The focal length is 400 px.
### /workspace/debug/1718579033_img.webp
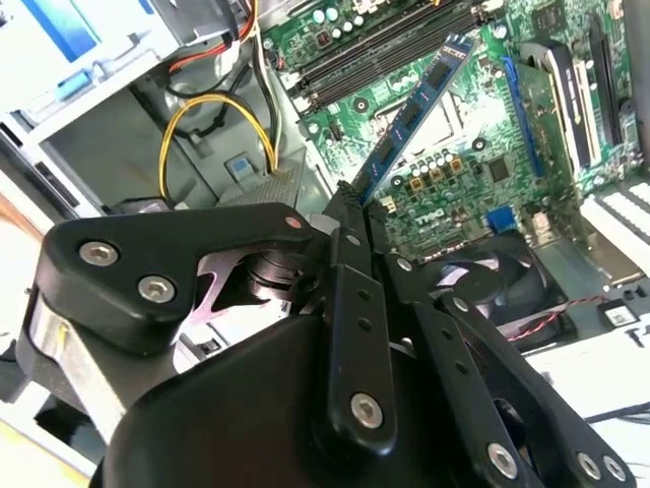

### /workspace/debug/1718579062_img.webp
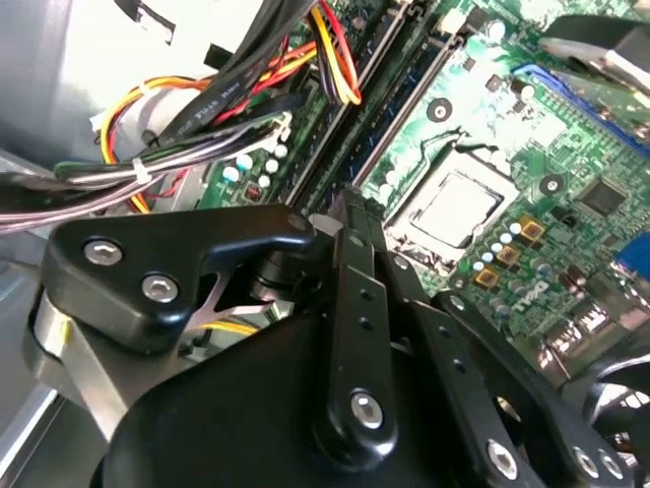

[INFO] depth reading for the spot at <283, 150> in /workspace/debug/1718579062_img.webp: 18.6 cm.
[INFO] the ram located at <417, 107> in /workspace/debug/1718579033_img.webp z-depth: 15.5 cm.
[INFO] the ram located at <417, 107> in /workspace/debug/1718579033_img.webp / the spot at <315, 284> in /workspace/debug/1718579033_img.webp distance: 8.6 cm.
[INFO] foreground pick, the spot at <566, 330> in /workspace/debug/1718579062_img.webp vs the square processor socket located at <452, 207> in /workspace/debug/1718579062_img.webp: The square processor socket located at <452, 207> in /workspace/debug/1718579062_img.webp.
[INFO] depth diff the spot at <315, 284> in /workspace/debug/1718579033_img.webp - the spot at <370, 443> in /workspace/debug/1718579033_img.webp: 5.2 cm.
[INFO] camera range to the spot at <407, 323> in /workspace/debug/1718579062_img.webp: 9.8 cm.
